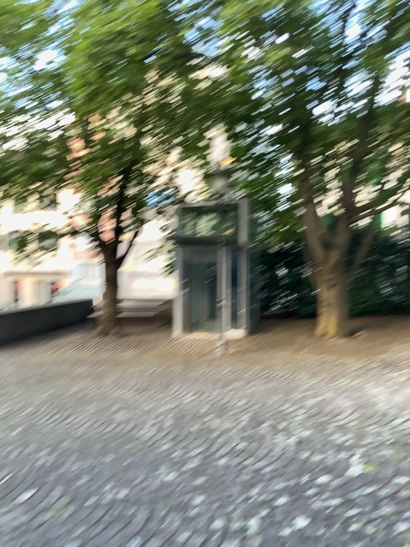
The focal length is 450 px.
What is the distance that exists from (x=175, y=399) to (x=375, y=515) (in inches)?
106

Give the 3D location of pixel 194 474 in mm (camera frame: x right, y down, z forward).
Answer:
(-70, 1469, 3221)

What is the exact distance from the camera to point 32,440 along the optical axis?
4102mm

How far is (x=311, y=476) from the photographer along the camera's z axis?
3084 millimetres

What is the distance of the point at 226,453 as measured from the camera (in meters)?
3.58

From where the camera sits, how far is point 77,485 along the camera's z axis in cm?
317

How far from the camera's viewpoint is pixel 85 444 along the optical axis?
3.91 meters

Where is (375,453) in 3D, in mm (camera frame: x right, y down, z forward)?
(1258, 1358, 3320)

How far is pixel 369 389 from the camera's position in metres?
4.65

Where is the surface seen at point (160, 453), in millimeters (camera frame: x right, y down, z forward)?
(-355, 1495, 3654)

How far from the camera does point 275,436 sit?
382 centimetres

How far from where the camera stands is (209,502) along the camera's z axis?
2783 millimetres

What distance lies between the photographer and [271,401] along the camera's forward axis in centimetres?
458

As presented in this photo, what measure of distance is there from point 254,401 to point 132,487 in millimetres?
1846
